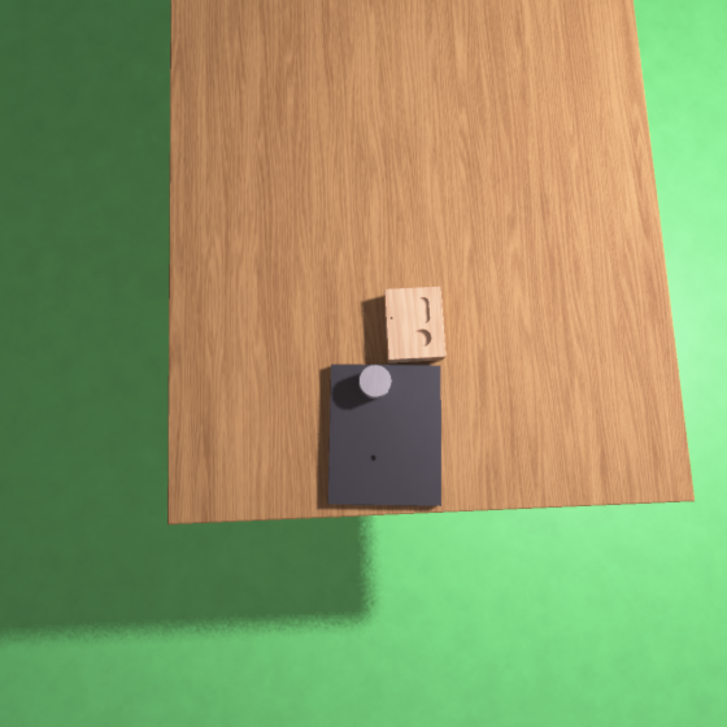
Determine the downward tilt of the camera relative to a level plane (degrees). 82°
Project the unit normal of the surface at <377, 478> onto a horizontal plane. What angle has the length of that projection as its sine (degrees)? 0°
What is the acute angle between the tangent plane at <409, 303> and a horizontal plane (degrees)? 0°
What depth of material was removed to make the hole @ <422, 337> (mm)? 7 mm
